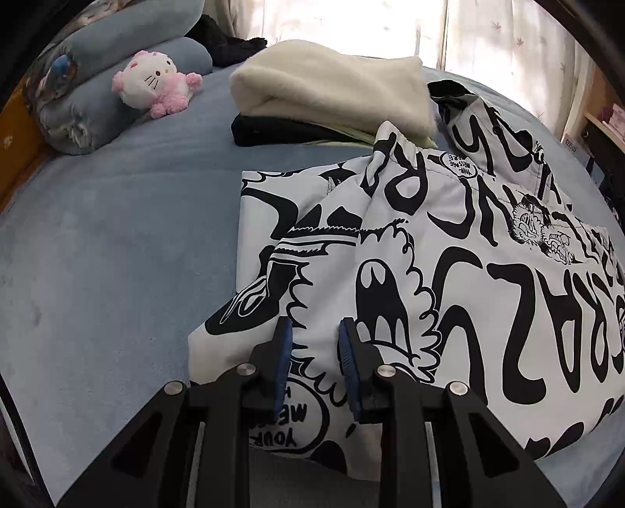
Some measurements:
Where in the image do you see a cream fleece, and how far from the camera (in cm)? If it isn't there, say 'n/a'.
(336, 82), 23 cm
